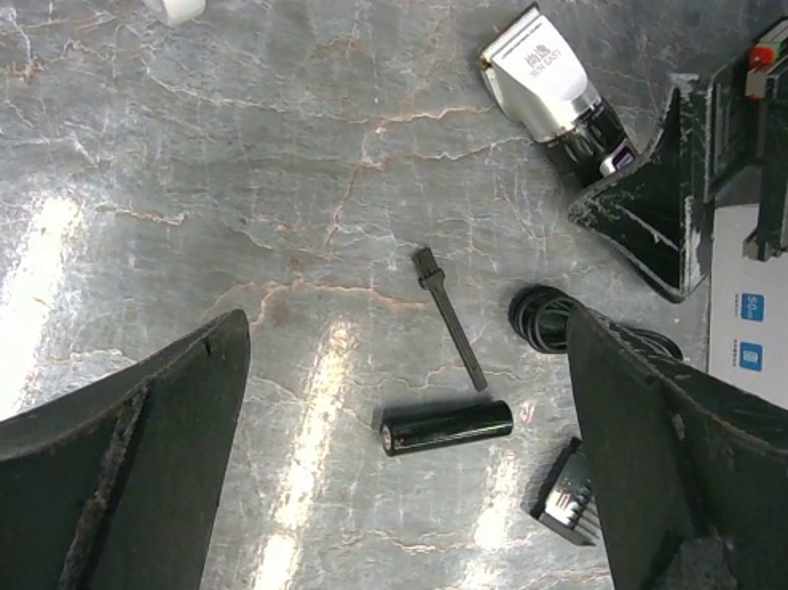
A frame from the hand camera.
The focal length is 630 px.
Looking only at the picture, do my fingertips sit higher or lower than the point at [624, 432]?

Higher

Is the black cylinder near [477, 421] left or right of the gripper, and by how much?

3.4 centimetres to the right

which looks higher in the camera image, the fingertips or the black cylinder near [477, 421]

The fingertips

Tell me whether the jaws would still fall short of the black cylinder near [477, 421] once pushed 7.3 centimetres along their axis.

No

